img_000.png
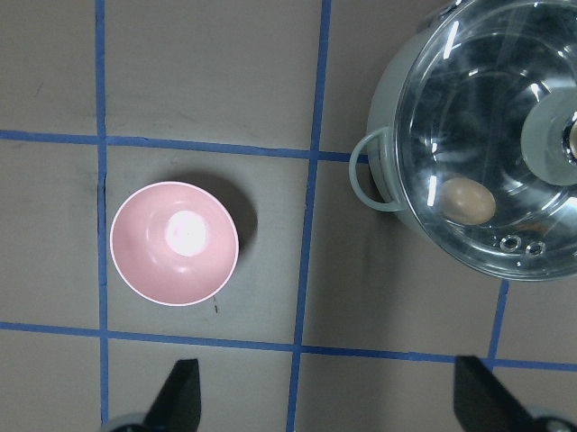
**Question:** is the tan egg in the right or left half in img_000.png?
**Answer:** right

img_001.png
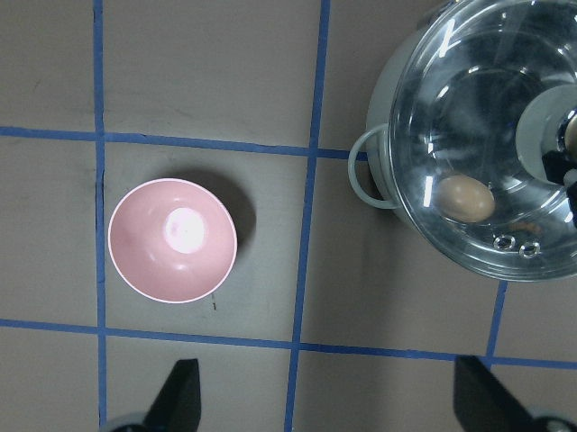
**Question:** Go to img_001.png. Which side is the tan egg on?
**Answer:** right

